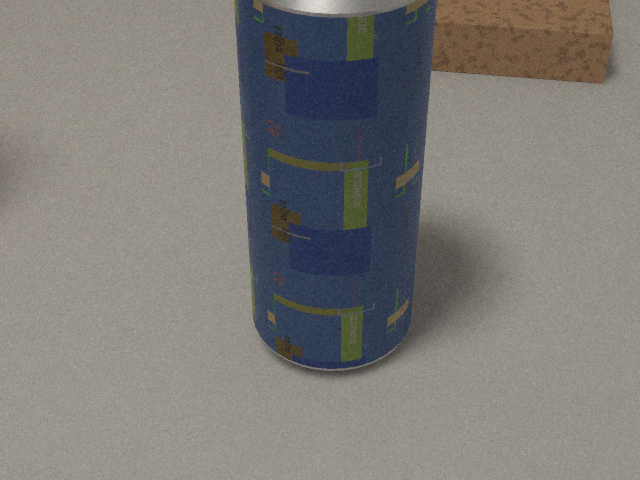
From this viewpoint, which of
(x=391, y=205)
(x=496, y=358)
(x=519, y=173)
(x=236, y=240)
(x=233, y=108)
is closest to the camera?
(x=391, y=205)

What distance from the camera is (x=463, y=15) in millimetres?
458

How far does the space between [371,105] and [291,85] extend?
0.069ft

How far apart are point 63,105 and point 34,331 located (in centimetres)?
13.6

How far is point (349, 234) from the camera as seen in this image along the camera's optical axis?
0.29m

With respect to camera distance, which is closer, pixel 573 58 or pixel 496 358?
pixel 496 358

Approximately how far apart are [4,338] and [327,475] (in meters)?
0.12

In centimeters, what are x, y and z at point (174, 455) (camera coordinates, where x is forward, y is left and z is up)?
(31.0, 4.3, -6.4)

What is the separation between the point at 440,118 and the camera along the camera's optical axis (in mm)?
444

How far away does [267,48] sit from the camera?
0.26m

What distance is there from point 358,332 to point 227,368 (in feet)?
0.15

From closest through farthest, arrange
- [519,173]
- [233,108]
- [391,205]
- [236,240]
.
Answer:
[391,205]
[236,240]
[519,173]
[233,108]

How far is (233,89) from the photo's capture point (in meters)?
0.46

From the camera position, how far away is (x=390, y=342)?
0.33 metres

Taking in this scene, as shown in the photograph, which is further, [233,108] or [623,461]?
[233,108]

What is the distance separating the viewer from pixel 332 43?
253 millimetres

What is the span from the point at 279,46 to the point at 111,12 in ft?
0.91

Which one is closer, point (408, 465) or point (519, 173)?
point (408, 465)

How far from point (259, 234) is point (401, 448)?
77 mm

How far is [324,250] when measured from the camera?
297mm

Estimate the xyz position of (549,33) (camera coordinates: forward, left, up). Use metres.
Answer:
(0.451, -0.099, 0.089)

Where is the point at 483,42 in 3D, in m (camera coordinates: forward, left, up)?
(0.458, -0.072, 0.087)

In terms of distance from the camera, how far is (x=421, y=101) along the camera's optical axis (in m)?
0.28
